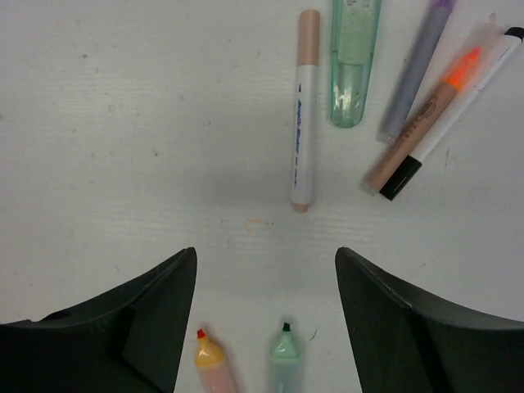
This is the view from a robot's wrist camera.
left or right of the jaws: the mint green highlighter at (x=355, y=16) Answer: Right
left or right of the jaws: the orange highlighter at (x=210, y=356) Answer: Left
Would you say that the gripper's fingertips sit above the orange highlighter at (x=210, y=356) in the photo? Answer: Yes
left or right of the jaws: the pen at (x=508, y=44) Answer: Right
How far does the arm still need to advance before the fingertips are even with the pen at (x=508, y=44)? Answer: Around 4.5 in
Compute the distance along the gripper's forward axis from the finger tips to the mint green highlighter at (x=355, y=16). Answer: Around 4.9 in
